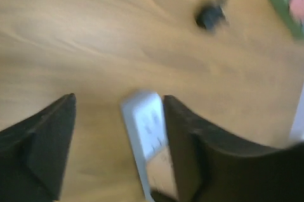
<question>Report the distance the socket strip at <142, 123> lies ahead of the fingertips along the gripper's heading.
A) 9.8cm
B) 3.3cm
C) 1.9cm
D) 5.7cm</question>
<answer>D</answer>
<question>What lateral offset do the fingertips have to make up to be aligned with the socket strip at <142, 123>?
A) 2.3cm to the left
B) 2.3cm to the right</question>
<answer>B</answer>
